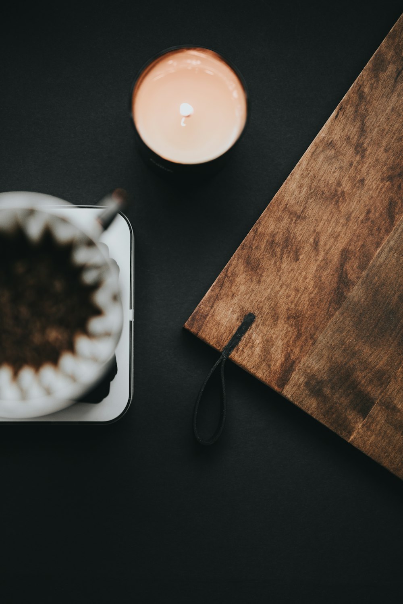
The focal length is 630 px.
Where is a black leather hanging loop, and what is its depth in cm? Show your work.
Pixel: (211, 371)
Endpoints: (200, 444), (250, 312)
Apparent size = √((250 - 200)² + (444 - 312)²) = 141 px
Actual size ≈ 9.1 cm
Depth = focal length · actual size / apparent size = 630 · 9.1 / 141 = 40.7 cm
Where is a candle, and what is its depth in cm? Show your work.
Pixel: (188, 107)
Endpoints: (168, 170), (208, 49)
Apparent size = √((208 - 168)² + (170 - 49)²) = 127 px
Actual size ≈ 7.8 cm
Depth = focal length · actual size / apparent size = 630 · 7.8 / 127 = 38.7 cm
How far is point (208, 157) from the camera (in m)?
0.386
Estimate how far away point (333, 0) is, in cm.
43.8
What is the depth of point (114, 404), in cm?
40.1
